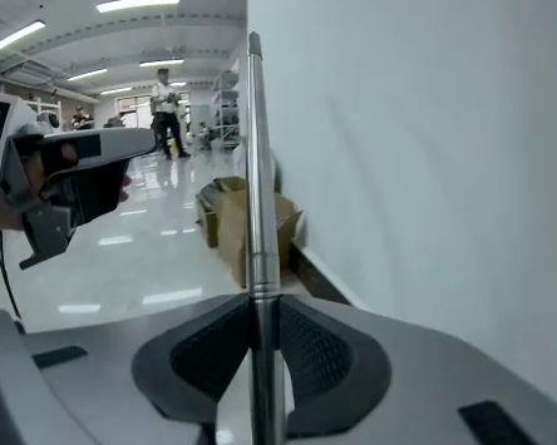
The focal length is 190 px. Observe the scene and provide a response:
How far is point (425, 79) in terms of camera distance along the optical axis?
6.43 inches

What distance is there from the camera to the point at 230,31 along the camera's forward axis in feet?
10.055

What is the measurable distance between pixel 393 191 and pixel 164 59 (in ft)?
20.317

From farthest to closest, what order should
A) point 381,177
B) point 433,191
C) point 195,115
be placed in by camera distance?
1. point 195,115
2. point 381,177
3. point 433,191

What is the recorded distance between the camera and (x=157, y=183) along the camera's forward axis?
151.7 cm

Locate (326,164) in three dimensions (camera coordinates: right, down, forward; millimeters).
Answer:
(105, -122, 387)

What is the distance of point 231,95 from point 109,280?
528.9cm

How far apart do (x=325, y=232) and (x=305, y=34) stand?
0.479 metres

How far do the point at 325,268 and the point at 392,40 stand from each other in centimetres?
46.2

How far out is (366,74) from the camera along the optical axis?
235 mm

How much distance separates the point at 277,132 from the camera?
561mm

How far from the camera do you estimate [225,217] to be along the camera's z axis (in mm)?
543

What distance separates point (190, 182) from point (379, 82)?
65.33 inches

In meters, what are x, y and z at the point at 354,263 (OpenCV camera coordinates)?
(0.152, 0.085, 0.371)

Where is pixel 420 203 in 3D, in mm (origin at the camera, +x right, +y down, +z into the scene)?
(193, -21, 225)

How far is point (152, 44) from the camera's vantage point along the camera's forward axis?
286.4 cm

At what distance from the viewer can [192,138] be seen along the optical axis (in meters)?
4.402

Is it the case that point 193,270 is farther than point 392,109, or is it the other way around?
point 193,270

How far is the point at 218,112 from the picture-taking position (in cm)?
443.1

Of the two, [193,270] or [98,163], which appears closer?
[98,163]

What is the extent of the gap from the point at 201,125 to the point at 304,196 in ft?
17.449

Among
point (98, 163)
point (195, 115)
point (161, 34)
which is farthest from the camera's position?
point (195, 115)
